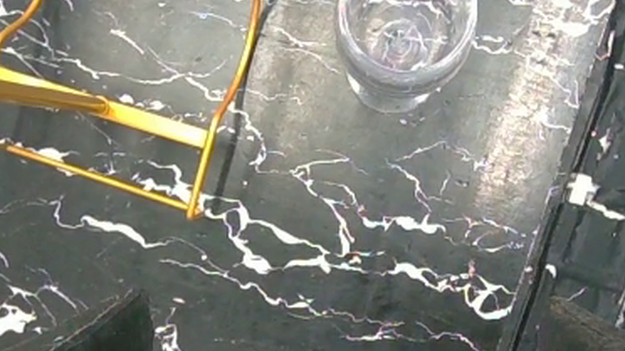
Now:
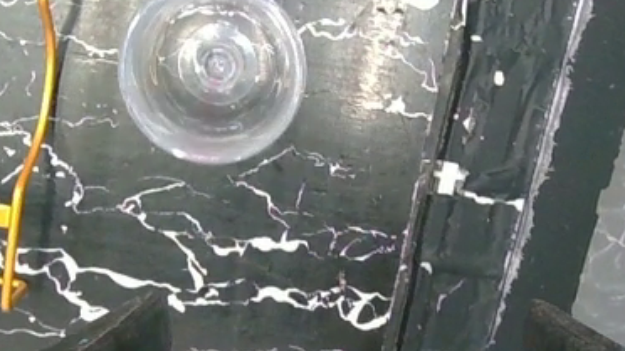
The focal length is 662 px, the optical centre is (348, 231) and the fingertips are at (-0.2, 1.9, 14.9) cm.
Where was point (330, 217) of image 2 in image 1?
[468, 208]
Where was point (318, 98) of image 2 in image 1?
[471, 101]
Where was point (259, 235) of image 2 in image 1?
[404, 215]
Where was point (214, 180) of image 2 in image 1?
[373, 160]
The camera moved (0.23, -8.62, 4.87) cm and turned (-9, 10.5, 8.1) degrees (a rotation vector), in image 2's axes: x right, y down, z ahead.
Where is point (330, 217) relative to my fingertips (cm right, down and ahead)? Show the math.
Match in image 1: (468, 208)
Lens distortion: small
With the camera's turn undone = (468, 208) rotated by (9, -10.5, -8.1) degrees = (335, 95)
Parallax in y = 95 − 217 = -122 px
Pixels from centre = 95 − 231 = -136 px
Depth = (focal length × move down − pixels from centre × move ahead) ÷ parallax = (662 × (-8.62) − (-136) × 4.87) ÷ (-122) = (-5706.44 − (-662.32)) ÷ (-122) = -5044.12 ÷ (-122) = 41.3 cm
Right of the camera = (x − centre x) × depth ÷ focal length = (330 − 348) × 41.3 ÷ 662 = -1.1 cm
Down from the camera = (y − centre y) × depth ÷ focal length = (217 − 231) × 41.3 ÷ 662 = -0.9 cm
From the fingertips = (right, down, depth) − fingertips = (-1.1, -0.9, 41.3) − (-0.2, 1.9, 14.9) = (-0.9, -2.8, 26.4) cm
Between the fingers? no
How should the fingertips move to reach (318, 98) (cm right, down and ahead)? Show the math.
Match in image 1: (471, 101)
Lens distortion: small
With the camera's turn undone = (471, 101) rotated by (9, -10.5, -8.1) degrees = (324, -17)
Parallax in y = -17 − 98 = -115 px
Pixels from centre = -17 − 231 = -248 px
Depth = (focal length × move down − pixels from centre × move ahead) ÷ parallax = (662 × (-8.62) − (-248) × 4.87) ÷ (-115) = (-5706.44 − (-1207.76)) ÷ (-115) = -4498.68 ÷ (-115) = 39.1 cm
Right of the camera = (x − centre x) × depth ÷ focal length = (318 − 348) × 39.1 ÷ 662 = -1.8 cm
Down from the camera = (y − centre y) × depth ÷ focal length = (98 − 231) × 39.1 ÷ 662 = -7.9 cm
From the fingertips = (right, down, depth) − fingertips = (-1.8, -7.9, 39.1) − (-0.2, 1.9, 14.9) = (-1.6, -9.8, 24.2) cm
Between the fingers? no
